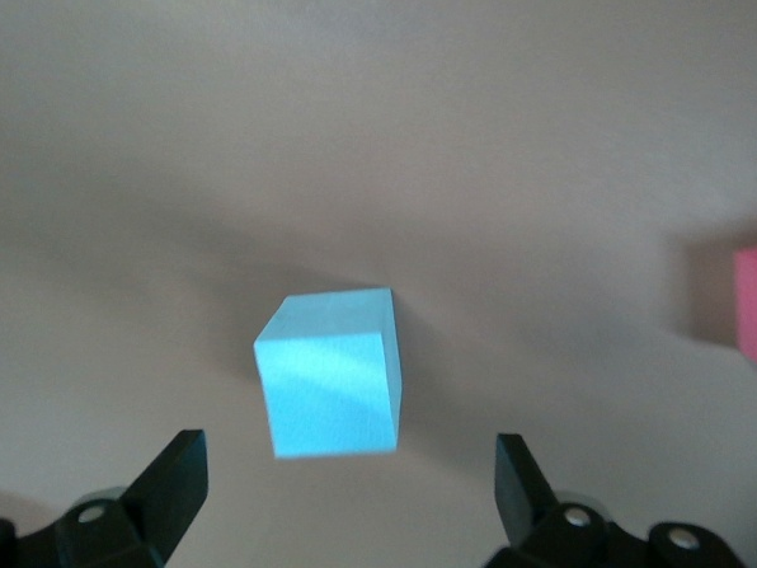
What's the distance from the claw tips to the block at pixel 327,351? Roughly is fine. Around 6 centimeters.
